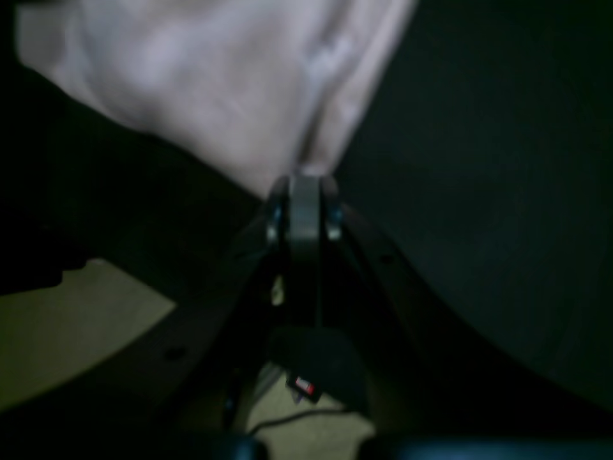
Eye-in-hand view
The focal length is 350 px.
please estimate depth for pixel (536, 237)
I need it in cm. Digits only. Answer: 14.7
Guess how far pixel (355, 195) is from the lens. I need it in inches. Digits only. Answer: 6.7
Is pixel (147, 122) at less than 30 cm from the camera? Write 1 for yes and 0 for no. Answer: 1
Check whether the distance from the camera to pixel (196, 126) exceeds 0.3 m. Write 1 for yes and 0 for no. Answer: 0
